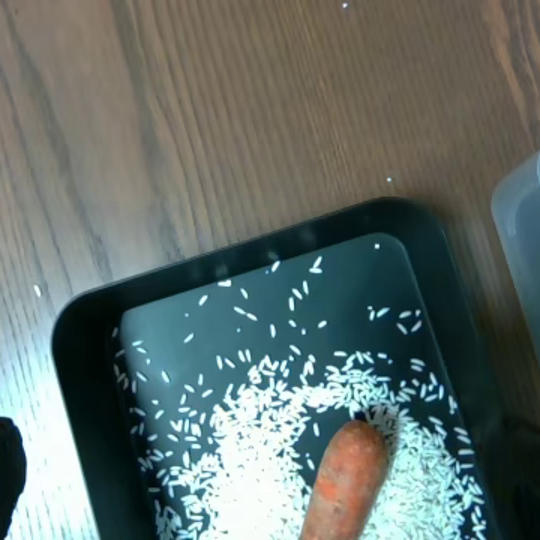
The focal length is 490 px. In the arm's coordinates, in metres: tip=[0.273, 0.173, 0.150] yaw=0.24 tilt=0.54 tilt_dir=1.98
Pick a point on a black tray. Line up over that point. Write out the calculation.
Black tray: at (89, 324)
Going straight down, the gripper lands at: (275, 359)
Gap right in the picture ~ -0.096 m
Gap up in the picture ~ 0.016 m
Picture right, in the arm's axes = (cos(yaw), sin(yaw)) = (cos(0.24), sin(0.24)) = (0.971, 0.238)
Picture up, in the arm's axes = (-sin(yaw), cos(yaw)) = (-0.238, 0.971)
Move = gap right * picture right + gap up * picture up = -0.096 * (0.971, 0.238) + 0.016 * (-0.238, 0.971) = (-0.097, -0.007) m
Goal = tip + move = (0.273, 0.173) + (-0.097, -0.007) = (0.176, 0.166) m
Length of the move = sqrt((-0.097)**2 + (-0.007)**2) = 0.097 m
Already lined up (within 0.02 m)? 0.097 >= 0.02, so no
